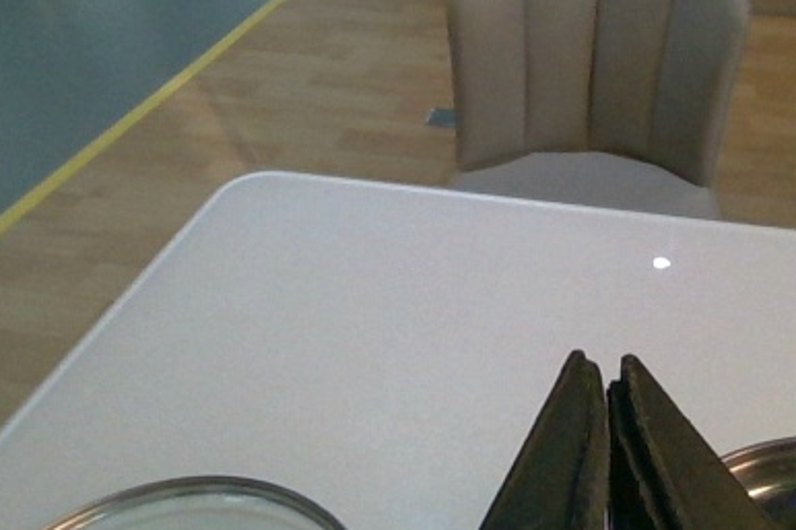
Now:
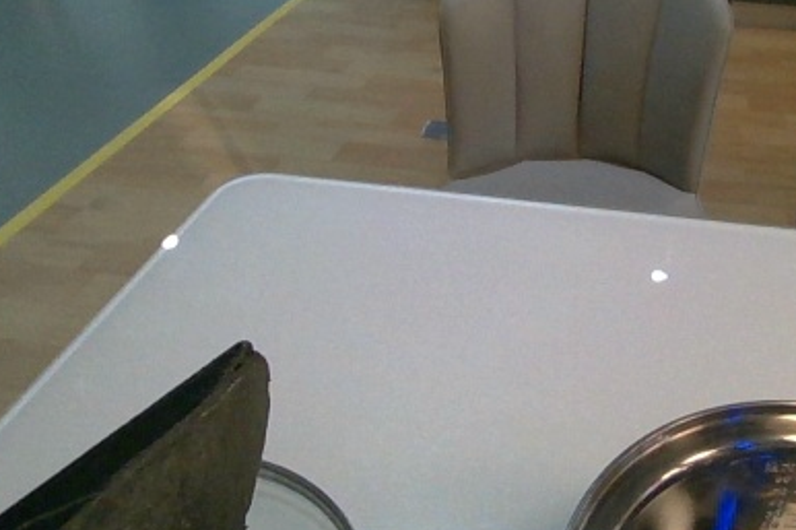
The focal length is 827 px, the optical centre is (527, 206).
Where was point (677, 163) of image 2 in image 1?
[690, 157]
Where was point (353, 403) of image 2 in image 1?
[366, 418]
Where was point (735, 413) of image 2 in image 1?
[784, 449]
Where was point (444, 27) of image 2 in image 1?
[453, 16]
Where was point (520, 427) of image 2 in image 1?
hidden
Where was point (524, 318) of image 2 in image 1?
[543, 327]
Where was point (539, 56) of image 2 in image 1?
[549, 46]
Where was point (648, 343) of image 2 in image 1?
[672, 354]
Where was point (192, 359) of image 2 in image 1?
[197, 370]
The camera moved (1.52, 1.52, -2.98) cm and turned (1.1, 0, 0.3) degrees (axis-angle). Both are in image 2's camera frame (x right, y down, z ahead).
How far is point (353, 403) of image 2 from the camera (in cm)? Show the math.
Match in image 1: (366, 418)
Lens distortion: small
Without the rotation = (366, 418) rotated by (-1.1, 0, -0.3) degrees = (366, 436)
Disparity in y = 436 - 403 = 33 px
Pixels from centre = 436 - 206 = 230 px
Depth = (focal length · move down - pixels from centre · move ahead) / disparity = (827 · 1.52 - 230 · (-2.98)) / 33 = (1257.04 - (-685.4)) / 33 = 1942.44 / 33 = 58.9 cm
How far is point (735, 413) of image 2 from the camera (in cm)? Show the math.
Match in image 1: (784, 449)
Lens distortion: small
Without the rotation = (784, 449) rotated by (-1.1, 0, -0.3) degrees = (787, 465)
Disparity in x = 787 - 735 = 52 px
Pixels from centre = 787 - 527 = 260 px
Depth = (focal length · move right - pixels from centre · move ahead) / disparity = (827 · 1.52 - 260 · (-2.98)) / 52 = (1257.04 - (-774.8)) / 52 = 2031.84 / 52 = 39.1 cm
